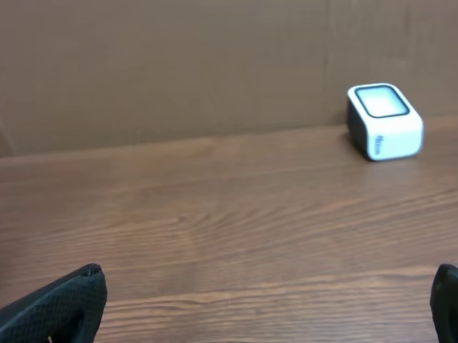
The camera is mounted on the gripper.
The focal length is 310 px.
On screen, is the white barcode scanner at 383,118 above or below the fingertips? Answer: above
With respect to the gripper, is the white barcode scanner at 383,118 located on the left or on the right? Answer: right
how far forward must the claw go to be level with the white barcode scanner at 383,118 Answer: around 0.395m
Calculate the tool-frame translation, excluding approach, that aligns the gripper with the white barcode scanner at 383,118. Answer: right 0.186m, then down 0.063m
